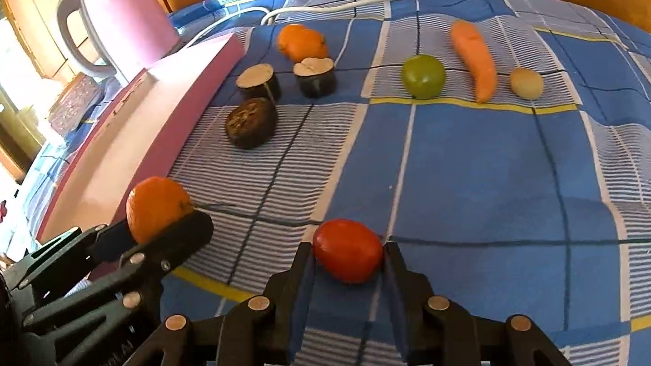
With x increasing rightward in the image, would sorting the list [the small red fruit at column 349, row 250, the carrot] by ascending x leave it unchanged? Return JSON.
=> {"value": "yes"}
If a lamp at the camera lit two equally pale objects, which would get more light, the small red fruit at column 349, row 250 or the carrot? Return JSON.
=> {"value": "the small red fruit"}
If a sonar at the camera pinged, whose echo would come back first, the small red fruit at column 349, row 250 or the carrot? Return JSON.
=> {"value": "the small red fruit"}
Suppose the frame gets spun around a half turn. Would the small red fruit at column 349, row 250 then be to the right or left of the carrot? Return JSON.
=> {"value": "right"}
